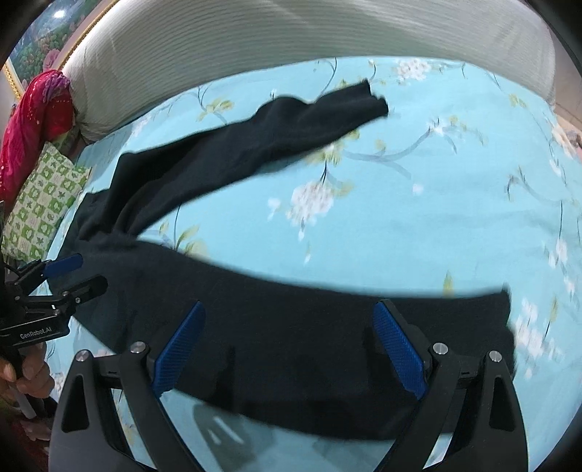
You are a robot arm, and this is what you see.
What's the depth to pixel x=228, y=215? Roughly is fine. Write numbers in words.
Answer:
Two hundred forty millimetres
From this vantage point, how far off is pixel x=297, y=339? Roughly is fine. Write numbers in words.
Answer:
One hundred fifty-one millimetres
Which is the closer of the two, pixel x=439, y=283 or pixel x=274, y=251?
Answer:
Pixel x=439, y=283
Camera-to-pixel x=354, y=356 range? Roughly is fine. Write numbers in words.
Answer:
One hundred thirty-six millimetres
In this photo, does pixel x=283, y=75 lie less than 800 millimetres from the point the shot was taken from? Answer yes or no.
Answer:
Yes
how about pixel x=313, y=394, is it farther than 210 millimetres from the camera
Answer yes or no.
Answer:
No
Give the 3D distance separating pixel x=439, y=283 and pixel x=297, y=339. Roughly is fine. Write numbers in words.
Answer:
One hundred eighteen millimetres
